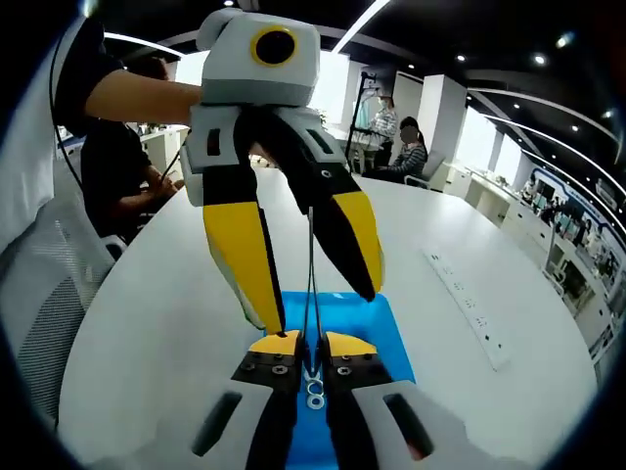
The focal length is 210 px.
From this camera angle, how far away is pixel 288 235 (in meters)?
0.364

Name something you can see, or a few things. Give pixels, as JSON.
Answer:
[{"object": "tweezers", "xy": [310, 265]}]

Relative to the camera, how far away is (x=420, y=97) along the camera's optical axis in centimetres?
327.6

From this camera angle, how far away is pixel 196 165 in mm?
74

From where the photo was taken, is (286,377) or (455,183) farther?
(455,183)

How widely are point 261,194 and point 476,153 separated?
558.2cm

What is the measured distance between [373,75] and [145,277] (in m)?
2.048

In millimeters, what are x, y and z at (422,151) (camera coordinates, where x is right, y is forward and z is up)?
(1087, 1751, 890)

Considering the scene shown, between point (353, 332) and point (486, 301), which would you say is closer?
point (353, 332)

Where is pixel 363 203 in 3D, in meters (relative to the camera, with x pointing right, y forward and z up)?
(0.024, 0.098, 0.018)

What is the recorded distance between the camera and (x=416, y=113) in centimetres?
352.2

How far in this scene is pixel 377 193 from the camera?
62.5 centimetres

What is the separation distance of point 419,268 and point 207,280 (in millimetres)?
341

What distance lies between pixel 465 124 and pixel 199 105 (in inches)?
212.10

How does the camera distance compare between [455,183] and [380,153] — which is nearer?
[380,153]

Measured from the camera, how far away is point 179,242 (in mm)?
300

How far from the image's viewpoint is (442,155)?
1720 mm

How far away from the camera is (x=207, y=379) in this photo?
0.473 feet
